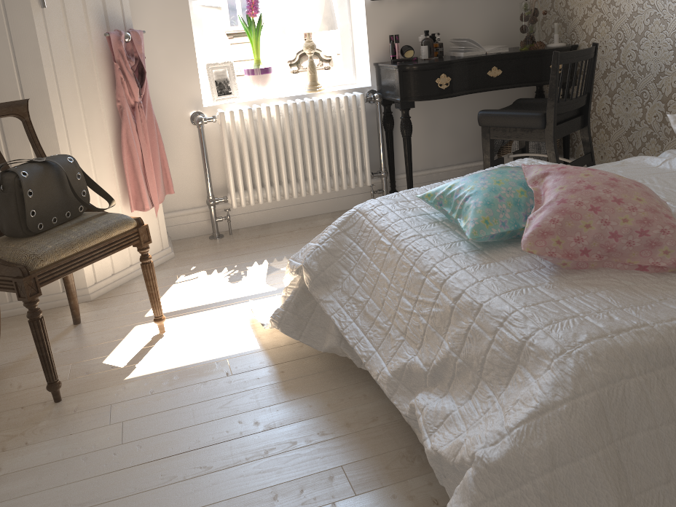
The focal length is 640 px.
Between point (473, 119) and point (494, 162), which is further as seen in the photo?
point (473, 119)

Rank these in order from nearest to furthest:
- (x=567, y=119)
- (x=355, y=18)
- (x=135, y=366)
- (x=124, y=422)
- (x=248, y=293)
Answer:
1. (x=124, y=422)
2. (x=135, y=366)
3. (x=248, y=293)
4. (x=567, y=119)
5. (x=355, y=18)

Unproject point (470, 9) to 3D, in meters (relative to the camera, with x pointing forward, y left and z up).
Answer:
(3.62, -0.78, 1.42)

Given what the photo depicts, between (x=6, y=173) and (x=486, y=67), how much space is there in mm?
2390

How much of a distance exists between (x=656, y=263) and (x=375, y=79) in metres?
2.50

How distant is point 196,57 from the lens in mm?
3252

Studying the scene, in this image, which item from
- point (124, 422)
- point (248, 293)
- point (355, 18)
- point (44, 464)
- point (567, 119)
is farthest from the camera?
point (355, 18)

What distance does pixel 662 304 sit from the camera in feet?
3.96

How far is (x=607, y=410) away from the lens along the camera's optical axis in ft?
3.40

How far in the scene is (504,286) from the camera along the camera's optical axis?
135 cm

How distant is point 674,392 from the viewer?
3.51ft

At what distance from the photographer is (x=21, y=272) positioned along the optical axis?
1.92m

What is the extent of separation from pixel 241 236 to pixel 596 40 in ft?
7.17

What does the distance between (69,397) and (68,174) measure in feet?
2.40

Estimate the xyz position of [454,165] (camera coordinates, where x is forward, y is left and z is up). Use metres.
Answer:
(3.88, -0.71, 0.53)

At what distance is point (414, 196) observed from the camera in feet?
6.69

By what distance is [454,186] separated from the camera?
173cm

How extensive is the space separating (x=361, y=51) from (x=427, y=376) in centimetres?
261

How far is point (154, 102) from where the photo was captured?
3259 millimetres

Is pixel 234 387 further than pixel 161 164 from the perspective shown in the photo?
No

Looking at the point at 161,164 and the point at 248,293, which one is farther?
the point at 161,164

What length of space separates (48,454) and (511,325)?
1326mm

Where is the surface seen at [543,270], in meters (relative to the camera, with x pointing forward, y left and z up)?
(1.41, -0.45, -0.04)
